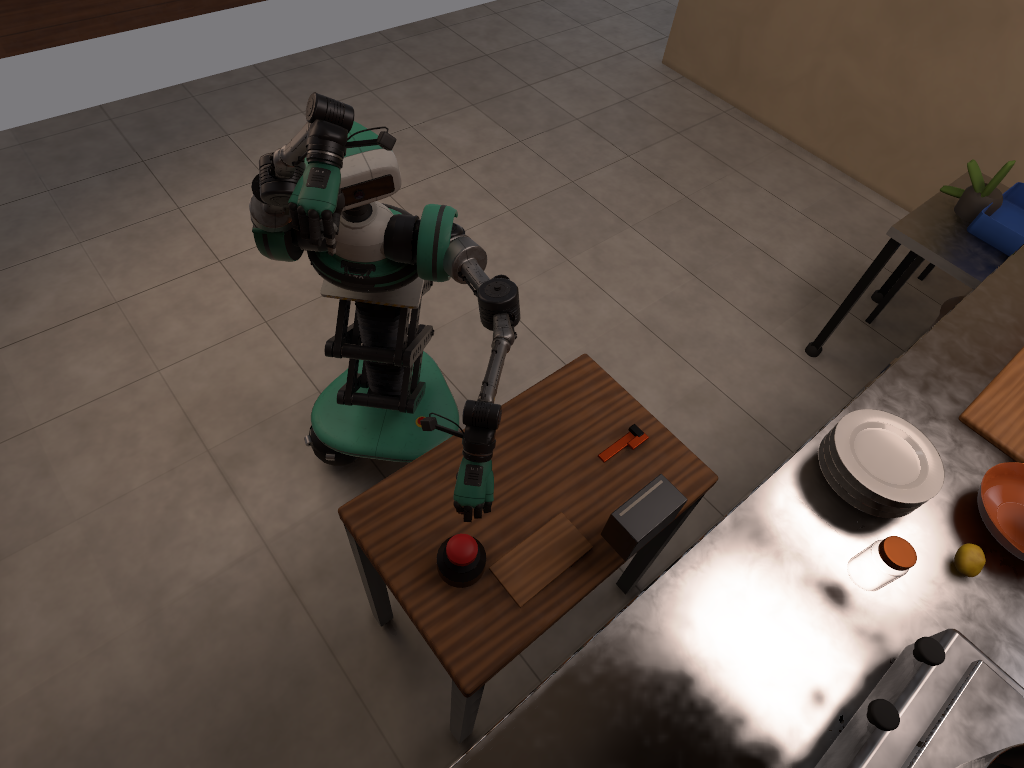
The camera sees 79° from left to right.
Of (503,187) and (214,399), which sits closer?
(214,399)

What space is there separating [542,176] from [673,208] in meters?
0.785

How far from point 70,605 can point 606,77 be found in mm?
4311

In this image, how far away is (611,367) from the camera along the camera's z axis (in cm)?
283.0

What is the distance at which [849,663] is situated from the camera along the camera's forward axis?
119.4cm

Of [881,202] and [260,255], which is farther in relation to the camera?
[881,202]

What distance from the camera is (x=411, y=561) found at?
53.45 inches

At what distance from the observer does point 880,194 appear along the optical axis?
383.2 centimetres

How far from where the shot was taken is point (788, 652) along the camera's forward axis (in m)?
1.196

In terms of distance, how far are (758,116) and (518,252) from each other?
2.223m

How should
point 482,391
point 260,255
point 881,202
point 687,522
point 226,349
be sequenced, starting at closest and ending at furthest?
point 482,391 < point 687,522 < point 226,349 < point 260,255 < point 881,202

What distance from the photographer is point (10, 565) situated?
2.090 meters

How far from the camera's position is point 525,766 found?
1.046 metres

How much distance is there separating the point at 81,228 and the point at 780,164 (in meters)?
3.992

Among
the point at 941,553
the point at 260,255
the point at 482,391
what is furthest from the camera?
the point at 260,255

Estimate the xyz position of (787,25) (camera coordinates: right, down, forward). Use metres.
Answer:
(1.687, -2.196, 3.782)

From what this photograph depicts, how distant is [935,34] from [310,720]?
4249 millimetres

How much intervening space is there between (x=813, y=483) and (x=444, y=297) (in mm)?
1984

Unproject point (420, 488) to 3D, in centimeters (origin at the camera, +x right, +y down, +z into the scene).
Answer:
(-21.7, 24.8, 146.3)

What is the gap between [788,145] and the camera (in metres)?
4.077

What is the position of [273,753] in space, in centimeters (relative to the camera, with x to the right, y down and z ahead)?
(-71.1, 110.2, 184.1)

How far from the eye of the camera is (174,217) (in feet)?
10.369
